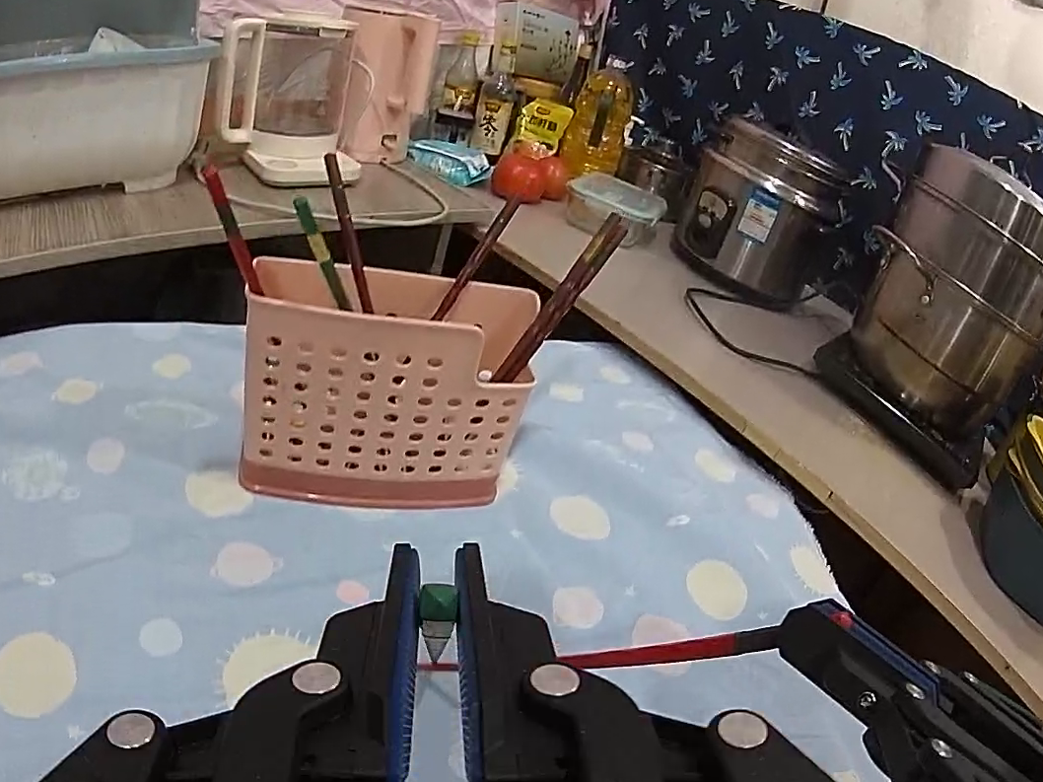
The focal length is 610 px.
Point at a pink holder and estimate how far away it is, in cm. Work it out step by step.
Location: (361, 409)
Edge pixels: (245, 375), (525, 403)
Span in the image = sqrt((525 - 245)^2 + (403 - 375)^2) = 281 px
True span: about 17.7 cm
Depth = focal length * true span / span in the image = 610 * 17.7 / 281 = 38.4 cm
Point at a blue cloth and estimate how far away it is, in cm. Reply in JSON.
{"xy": [706, 53], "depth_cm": 101.1}
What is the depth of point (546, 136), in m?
1.04
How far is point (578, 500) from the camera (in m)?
0.46
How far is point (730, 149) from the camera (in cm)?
78.9
